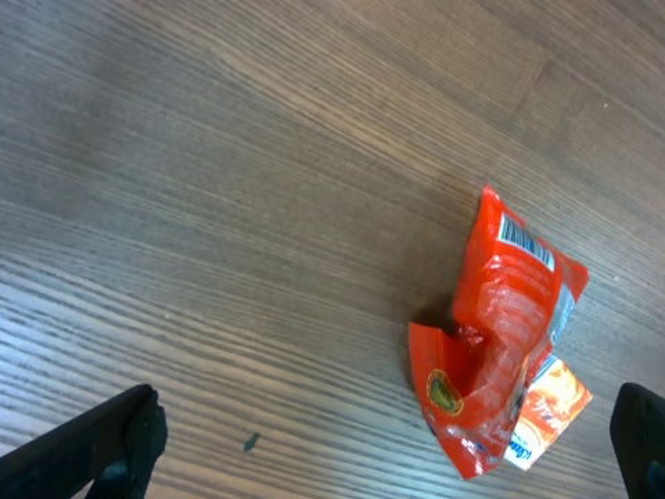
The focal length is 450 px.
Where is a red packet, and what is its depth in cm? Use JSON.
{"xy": [506, 312], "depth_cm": 24.0}
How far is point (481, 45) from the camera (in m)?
0.25
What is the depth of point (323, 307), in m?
0.26
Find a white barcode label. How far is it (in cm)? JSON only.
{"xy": [527, 247], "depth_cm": 25.1}
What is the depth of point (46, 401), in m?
0.23
